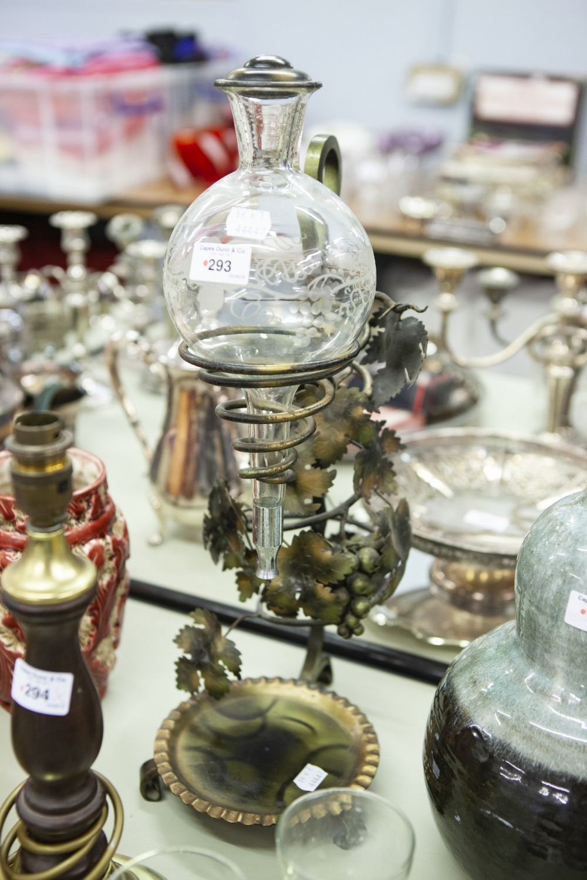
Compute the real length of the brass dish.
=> 15.9 cm
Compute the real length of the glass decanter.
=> 31.9 cm
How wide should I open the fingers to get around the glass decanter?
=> 12.7 cm
